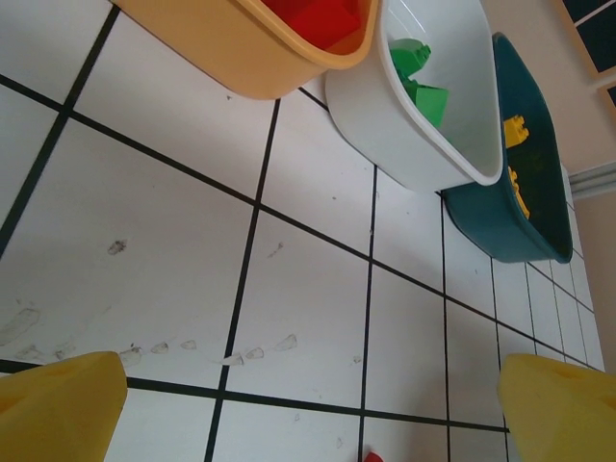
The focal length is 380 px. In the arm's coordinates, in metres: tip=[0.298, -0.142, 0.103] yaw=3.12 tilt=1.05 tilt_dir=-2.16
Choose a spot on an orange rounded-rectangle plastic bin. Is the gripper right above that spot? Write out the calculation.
Orange rounded-rectangle plastic bin: pixel (222, 49)
Where the gripper would land: (157, 372)
Offset right in the image ≈ -0.002 m
Offset up in the image ≈ 0.150 m
Image right, in the arm's axes = (cos(yaw), sin(yaw)) = (cos(3.12), sin(3.12)) = (-1.000, 0.022)
Image up, in the arm's axes = (-sin(yaw), cos(yaw)) = (-0.022, -1.000)
Move = offset right × image right + offset up × image up = -0.002 × (-1.000, 0.022) + 0.150 × (-0.022, -1.000) = (-0.001, -0.150) m
Goal = tip + move = (0.298, -0.142) + (-0.001, -0.150) = (0.297, -0.292) m
Distance to move = √((-0.001)² + (-0.150)²) = 0.150 m
Lined up (within 0.02 m)? 0.150 ≥ 0.02, so no
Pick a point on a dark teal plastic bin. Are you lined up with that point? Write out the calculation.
Dark teal plastic bin: pixel (500, 221)
Where the gripper would land: (157, 372)
Offset right in the image ≈ 0.269 m
Offset up in the image ≈ 0.128 m
Image right, in the arm's axes = (cos(yaw), sin(yaw)) = (cos(3.12), sin(3.12)) = (-1.000, 0.022)
Image up, in the arm's axes = (-sin(yaw), cos(yaw)) = (-0.022, -1.000)
Move = offset right × image right + offset up × image up = 0.269 × (-1.000, 0.022) + 0.128 × (-0.022, -1.000) = (-0.272, -0.122) m
Goal = tip + move = (0.298, -0.142) + (-0.272, -0.122) = (0.026, -0.264) m
Distance to move = √((-0.272)² + (-0.122)²) = 0.298 m
Lined up (within 0.02 m)? 0.298 ≥ 0.02, so no
